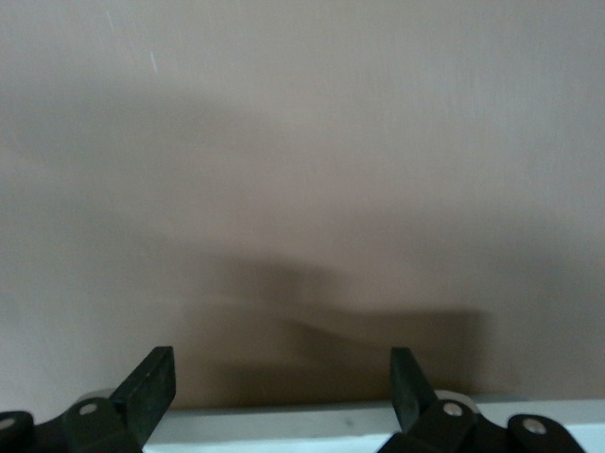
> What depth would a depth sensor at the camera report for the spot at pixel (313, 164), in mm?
In this image, the depth of the spot at pixel (313, 164) is roughly 192 mm.
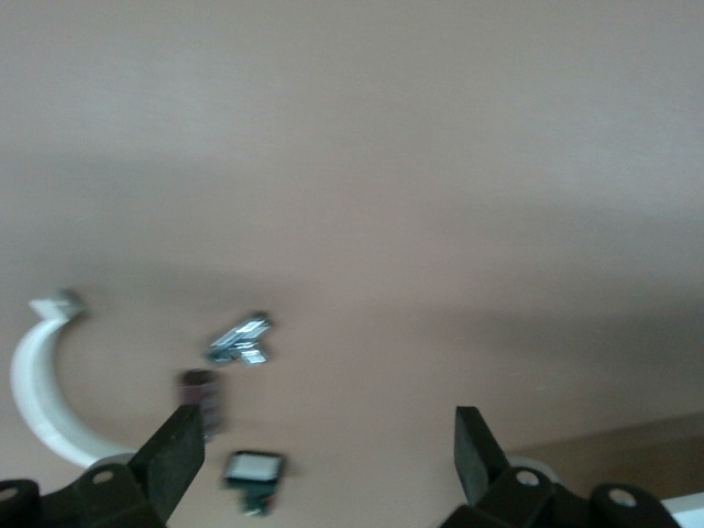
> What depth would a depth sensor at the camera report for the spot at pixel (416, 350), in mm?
In this image, the depth of the spot at pixel (416, 350) is roughly 368 mm.
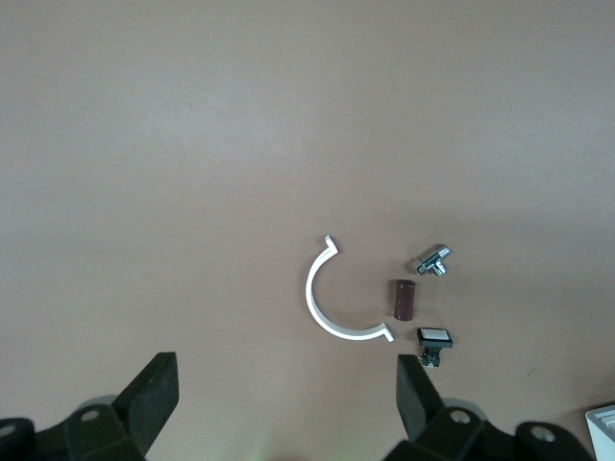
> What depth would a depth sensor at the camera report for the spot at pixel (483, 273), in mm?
In this image, the depth of the spot at pixel (483, 273) is roughly 595 mm.
